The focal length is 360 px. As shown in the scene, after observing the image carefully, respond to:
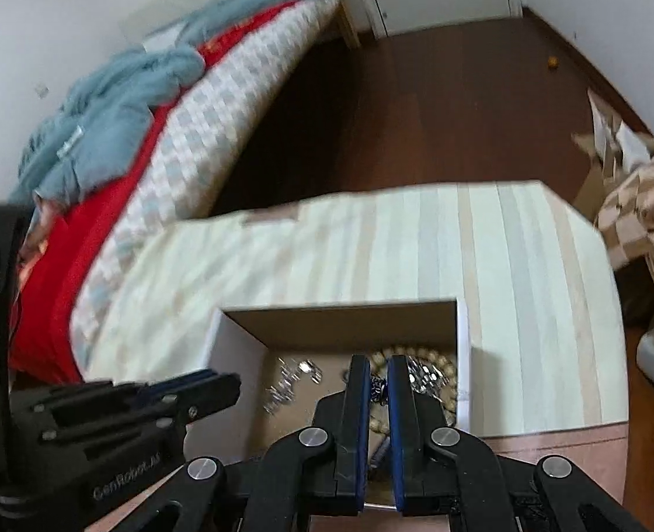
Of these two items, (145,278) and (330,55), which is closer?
(145,278)

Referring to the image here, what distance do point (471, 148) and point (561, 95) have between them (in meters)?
0.492

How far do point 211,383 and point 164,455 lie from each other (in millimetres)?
67

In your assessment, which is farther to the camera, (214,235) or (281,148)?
(281,148)

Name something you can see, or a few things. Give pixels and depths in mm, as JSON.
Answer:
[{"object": "bed", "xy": [159, 122], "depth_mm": 713}, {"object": "box", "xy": [462, 344], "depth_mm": 178}]

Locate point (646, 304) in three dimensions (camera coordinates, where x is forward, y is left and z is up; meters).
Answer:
(0.452, -0.564, -0.067)

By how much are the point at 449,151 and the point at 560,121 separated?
419 mm

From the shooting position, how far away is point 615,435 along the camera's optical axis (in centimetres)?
16.1

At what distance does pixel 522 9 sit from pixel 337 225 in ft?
7.241

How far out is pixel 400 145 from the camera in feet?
3.796

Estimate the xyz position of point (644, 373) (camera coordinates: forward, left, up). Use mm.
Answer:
(463, -597, -208)

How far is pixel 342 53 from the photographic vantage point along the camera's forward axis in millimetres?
1902

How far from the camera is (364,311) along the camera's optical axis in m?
0.226

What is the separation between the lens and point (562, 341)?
0.214 metres

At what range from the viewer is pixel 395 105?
4.358 feet

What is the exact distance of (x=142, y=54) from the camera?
2.933ft

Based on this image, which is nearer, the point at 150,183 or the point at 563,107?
the point at 150,183

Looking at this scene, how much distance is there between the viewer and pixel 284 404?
0.277 meters
